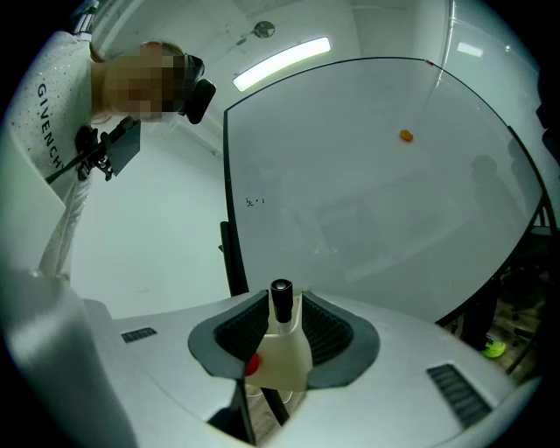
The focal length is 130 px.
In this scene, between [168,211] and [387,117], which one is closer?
[387,117]

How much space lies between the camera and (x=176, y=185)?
1471mm

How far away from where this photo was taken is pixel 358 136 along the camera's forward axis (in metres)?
0.239

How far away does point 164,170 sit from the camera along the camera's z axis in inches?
52.88

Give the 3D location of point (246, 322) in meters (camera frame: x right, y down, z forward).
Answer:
(-0.023, 0.065, 0.073)

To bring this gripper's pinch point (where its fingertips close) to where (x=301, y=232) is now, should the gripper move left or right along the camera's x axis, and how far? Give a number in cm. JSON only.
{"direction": "right", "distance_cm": 4.4}

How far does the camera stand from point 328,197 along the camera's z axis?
0.773 ft

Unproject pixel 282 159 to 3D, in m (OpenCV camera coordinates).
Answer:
(0.002, -0.150, 0.292)

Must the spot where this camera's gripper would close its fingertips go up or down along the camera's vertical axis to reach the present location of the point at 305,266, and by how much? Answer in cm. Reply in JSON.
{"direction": "down", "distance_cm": 2.3}

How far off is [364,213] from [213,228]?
198.5cm

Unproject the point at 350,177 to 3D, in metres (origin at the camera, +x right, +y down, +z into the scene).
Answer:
(0.132, -0.088, 0.229)

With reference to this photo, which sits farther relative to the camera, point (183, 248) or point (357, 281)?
point (183, 248)

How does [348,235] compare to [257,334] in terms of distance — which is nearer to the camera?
[257,334]

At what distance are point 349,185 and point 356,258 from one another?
0.437 feet

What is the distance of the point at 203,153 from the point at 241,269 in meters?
2.665

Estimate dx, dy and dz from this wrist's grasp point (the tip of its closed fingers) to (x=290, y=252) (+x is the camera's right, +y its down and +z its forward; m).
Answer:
(0.023, 0.000, 0.132)

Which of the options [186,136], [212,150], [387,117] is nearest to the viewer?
[387,117]

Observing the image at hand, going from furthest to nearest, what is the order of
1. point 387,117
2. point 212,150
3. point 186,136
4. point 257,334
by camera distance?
point 212,150 > point 186,136 > point 387,117 > point 257,334

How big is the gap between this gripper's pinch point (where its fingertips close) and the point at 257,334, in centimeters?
4.2

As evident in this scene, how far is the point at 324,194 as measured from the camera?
0.785 ft

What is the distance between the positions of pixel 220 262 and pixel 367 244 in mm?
1883

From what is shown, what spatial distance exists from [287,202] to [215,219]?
6.392 ft

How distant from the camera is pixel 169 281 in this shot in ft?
3.470

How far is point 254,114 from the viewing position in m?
0.389

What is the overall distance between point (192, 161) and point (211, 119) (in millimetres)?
834

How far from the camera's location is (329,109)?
0.930 feet

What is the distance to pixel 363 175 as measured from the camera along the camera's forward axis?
0.220 metres
